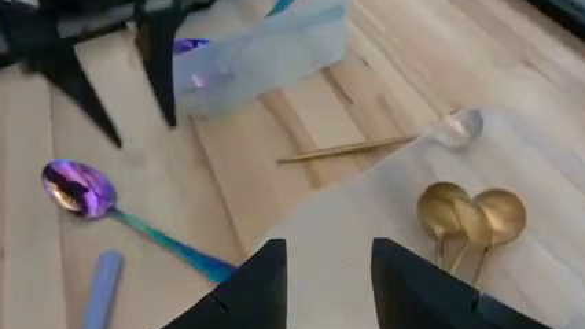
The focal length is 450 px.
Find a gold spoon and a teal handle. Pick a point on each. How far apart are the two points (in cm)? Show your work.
Gold spoon: at (438, 217), depth ≈ 32.1 cm
Teal handle: at (212, 266), depth ≈ 33.5 cm
Difference in the image plane ≈ 17.0 cm
Depth difference = 33.5 - 32.1 = 1.4 cm
Total distance = √(difference in the image plane² + depth difference²) = √(17.0² + 1.4²) = 17.1 cm
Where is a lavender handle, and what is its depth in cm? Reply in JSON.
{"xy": [106, 277], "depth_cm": 33.4}
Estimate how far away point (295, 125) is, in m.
0.417
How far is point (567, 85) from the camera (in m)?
0.410
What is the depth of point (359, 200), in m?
0.359
